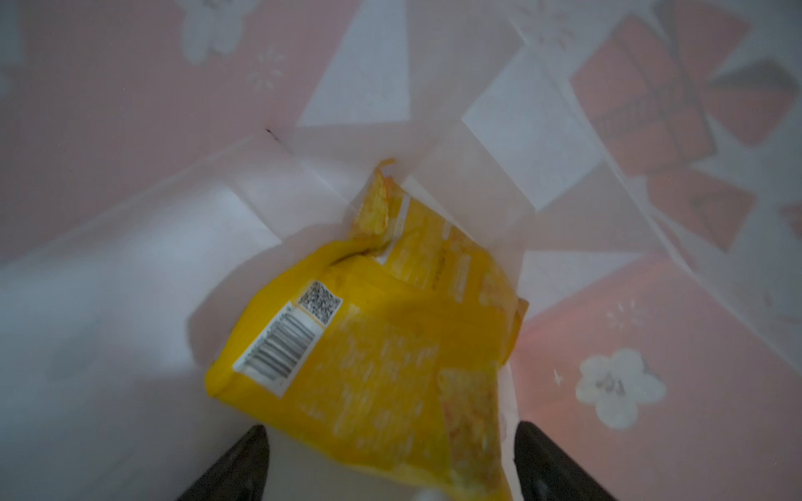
**How far away from the fingertips is the yellow snack packet @ 327,327?
A. 44 mm
B. 66 mm**
A

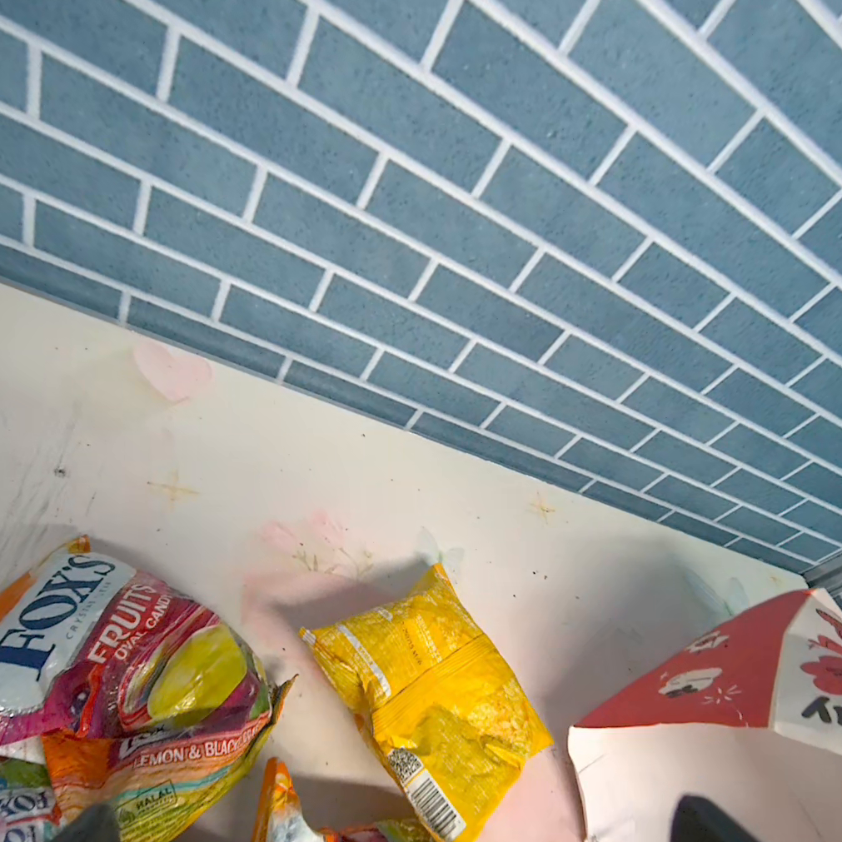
**How far away from the fingertips is the paper bag @ 778,723?
A. 267 mm
B. 1749 mm
C. 499 mm
D. 935 mm**
A

